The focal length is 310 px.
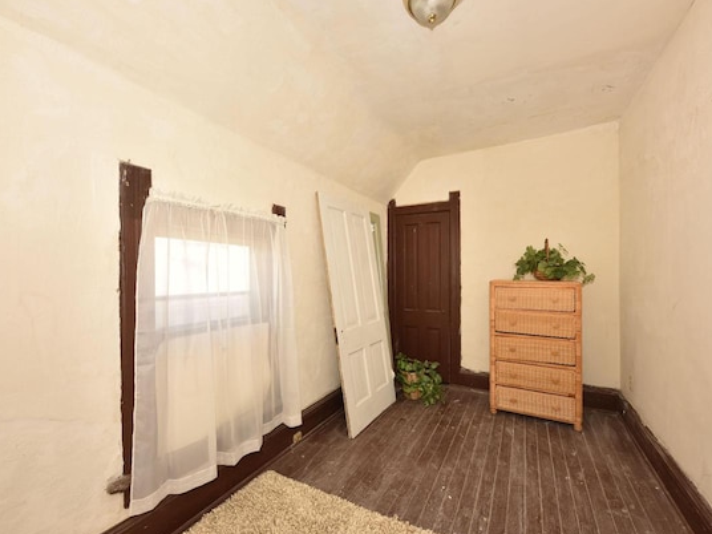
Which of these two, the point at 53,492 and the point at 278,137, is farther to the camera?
the point at 278,137

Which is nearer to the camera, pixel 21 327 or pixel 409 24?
pixel 21 327

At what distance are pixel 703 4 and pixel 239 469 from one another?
351 centimetres

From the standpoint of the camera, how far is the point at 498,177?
3.27 meters

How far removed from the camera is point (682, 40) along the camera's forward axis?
5.49 ft

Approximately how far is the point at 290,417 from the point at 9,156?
77.2 inches

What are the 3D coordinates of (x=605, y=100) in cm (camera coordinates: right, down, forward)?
(201, -134, 244)

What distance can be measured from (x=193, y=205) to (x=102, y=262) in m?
0.48

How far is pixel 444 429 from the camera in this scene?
2.55m

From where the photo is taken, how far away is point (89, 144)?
1.36 meters

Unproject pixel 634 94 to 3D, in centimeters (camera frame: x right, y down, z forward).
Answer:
(218, -134, 236)

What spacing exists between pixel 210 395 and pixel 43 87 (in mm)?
1496

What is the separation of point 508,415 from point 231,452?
91.2 inches

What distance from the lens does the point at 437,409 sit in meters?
2.92

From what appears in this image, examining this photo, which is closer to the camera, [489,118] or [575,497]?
[575,497]

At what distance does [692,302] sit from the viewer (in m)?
1.55

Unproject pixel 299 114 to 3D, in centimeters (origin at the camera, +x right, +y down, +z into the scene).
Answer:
(-38, -105, 219)

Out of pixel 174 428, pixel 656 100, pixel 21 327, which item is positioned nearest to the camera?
pixel 21 327

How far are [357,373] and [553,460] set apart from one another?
5.04 feet

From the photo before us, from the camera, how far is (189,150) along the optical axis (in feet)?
5.72

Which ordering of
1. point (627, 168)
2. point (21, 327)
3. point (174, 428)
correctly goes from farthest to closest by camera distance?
point (627, 168) → point (174, 428) → point (21, 327)

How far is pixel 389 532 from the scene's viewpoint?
1537 millimetres

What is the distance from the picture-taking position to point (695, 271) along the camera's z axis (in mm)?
1530
